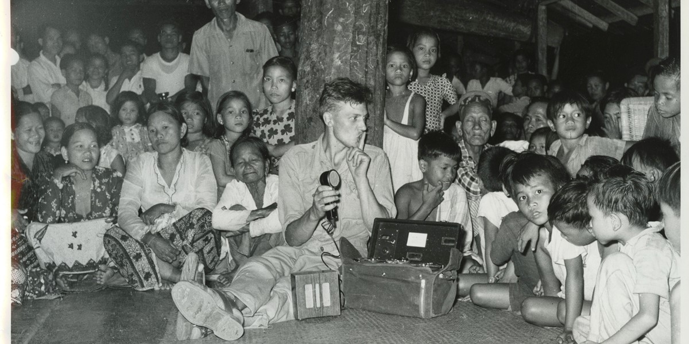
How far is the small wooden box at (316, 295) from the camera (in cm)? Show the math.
Edge pixels: (291, 294), (341, 294)
True size ≈ 26.7 cm
Size in pixels = 341 − 291 = 50 px
Focal length ≈ 640 px
Distance from the camera = focal length × true size ÷ size in pixels = 640 × 26.7 ÷ 50 = 341.8 cm
